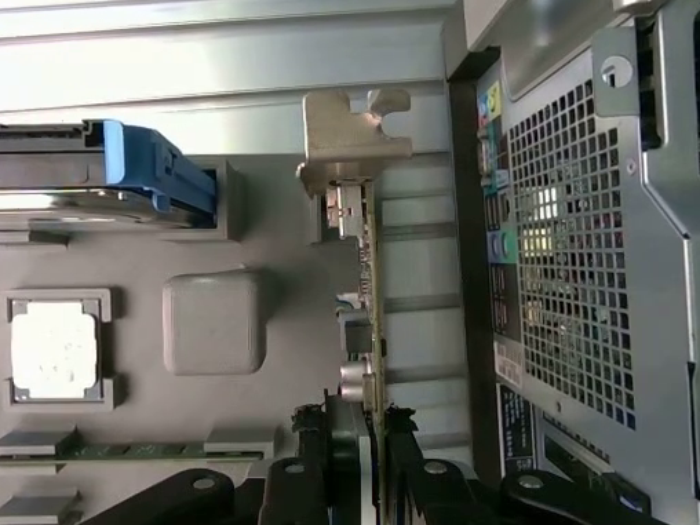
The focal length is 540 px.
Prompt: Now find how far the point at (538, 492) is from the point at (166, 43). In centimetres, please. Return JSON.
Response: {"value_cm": 28.8}

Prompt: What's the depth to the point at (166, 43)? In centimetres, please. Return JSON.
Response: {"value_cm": 29.4}

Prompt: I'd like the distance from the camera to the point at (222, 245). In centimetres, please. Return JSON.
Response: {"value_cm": 29.1}

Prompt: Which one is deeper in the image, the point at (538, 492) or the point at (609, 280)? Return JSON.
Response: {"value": "point at (609, 280)"}

